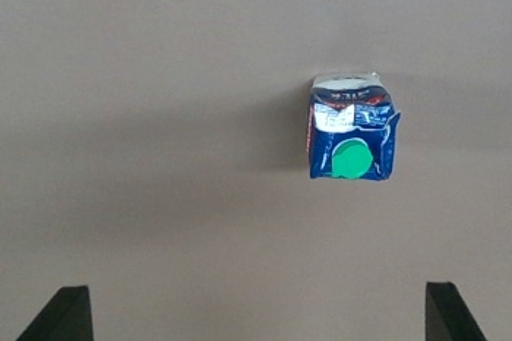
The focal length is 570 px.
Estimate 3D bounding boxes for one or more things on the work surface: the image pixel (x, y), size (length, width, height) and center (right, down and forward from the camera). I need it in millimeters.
small blue box: [353, 123]; [74, 71, 202]; [86, -54, 552] mm

